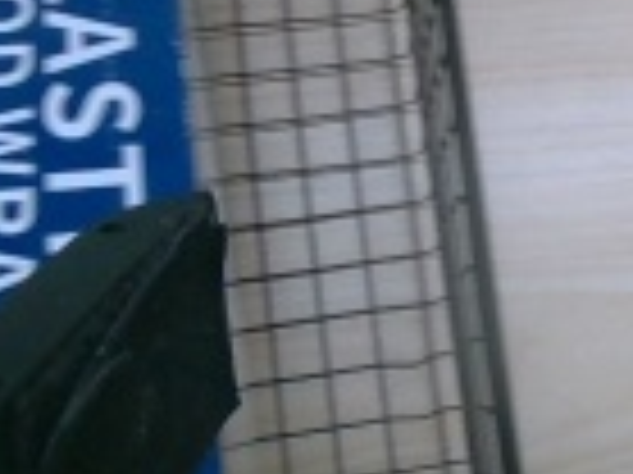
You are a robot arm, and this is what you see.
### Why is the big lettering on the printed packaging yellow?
It isn't yellow; the lettering is white.

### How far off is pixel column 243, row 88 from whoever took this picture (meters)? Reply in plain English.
0.264m, roughly.

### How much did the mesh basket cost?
I can't tell the basket's price from a photo.

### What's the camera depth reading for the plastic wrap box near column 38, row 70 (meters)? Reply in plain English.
It's 0.169m away.

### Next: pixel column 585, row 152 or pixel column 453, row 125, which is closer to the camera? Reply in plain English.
The closer one is pixel column 453, row 125.

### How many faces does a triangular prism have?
Five faces.

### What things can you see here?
A blue printed item, a wire mesh basket, a dark gripper finger and a pale wood-look surface.

